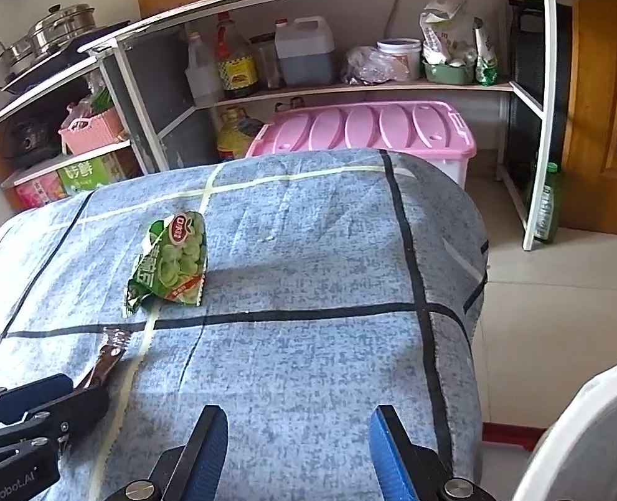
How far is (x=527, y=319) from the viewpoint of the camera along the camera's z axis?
0.80 m

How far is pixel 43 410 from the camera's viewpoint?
13.8 cm

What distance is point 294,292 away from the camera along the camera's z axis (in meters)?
0.22

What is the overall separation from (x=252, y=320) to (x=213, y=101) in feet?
3.66

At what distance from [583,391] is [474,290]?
213 mm

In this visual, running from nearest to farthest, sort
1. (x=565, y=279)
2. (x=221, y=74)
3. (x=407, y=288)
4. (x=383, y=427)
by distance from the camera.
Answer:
(x=383, y=427), (x=407, y=288), (x=565, y=279), (x=221, y=74)

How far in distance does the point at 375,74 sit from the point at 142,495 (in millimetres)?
1128

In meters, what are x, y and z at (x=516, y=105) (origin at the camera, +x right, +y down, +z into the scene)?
(0.635, -0.478, 1.008)

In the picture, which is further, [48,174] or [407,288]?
[48,174]

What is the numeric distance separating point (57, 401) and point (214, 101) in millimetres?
1165

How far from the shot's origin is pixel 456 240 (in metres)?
0.35

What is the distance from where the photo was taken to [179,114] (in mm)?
1103

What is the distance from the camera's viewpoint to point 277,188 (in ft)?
1.05

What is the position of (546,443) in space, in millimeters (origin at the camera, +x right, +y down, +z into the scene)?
(104, 77, 126)

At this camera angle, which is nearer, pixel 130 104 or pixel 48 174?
pixel 130 104

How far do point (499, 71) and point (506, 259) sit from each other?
57.2 cm

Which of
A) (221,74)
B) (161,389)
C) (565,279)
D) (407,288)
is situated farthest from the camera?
(221,74)

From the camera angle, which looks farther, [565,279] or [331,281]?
[565,279]

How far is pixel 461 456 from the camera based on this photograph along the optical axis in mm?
131

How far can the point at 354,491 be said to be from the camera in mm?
125

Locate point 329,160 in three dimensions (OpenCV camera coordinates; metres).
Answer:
(0.019, -0.083, 0.343)

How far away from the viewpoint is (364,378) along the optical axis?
0.543 feet

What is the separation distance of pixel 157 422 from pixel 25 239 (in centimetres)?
36.4
